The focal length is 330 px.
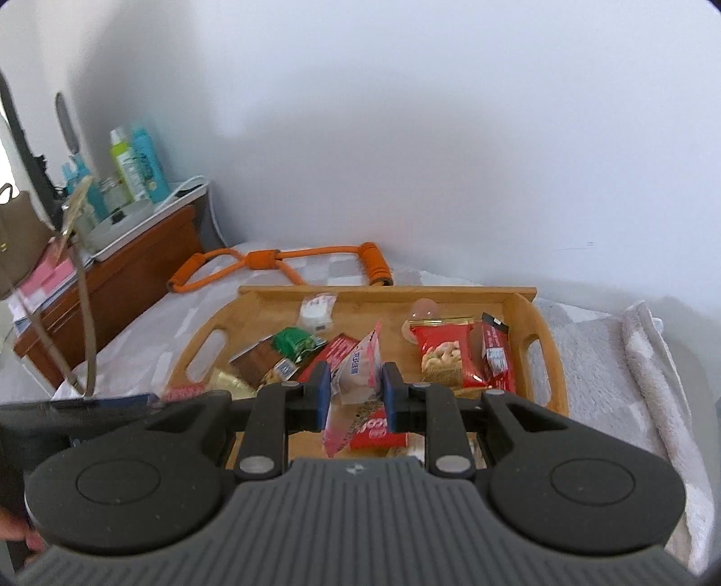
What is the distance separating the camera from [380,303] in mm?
390

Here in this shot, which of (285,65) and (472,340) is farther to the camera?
(285,65)

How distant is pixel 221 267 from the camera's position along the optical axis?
1.903 ft

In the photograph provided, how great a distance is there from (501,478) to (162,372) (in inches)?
16.46

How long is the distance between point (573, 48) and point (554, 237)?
0.735 ft

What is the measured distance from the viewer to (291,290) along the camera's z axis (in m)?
0.418

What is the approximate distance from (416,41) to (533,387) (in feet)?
1.231

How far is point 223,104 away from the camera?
506mm

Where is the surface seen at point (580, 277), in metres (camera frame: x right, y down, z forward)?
(0.280, -0.014, 0.355)

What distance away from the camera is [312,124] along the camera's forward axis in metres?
0.445

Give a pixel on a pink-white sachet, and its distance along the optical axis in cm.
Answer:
(354, 383), 13.4 cm

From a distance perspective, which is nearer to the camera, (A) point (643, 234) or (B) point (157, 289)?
(A) point (643, 234)

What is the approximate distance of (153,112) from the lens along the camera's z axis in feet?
2.054

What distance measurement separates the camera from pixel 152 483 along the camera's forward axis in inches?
1.77

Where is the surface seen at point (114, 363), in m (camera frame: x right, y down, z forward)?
(-0.372, 0.115, 0.410)

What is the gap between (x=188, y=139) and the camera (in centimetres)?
61.5

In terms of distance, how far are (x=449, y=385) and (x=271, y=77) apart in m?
0.479
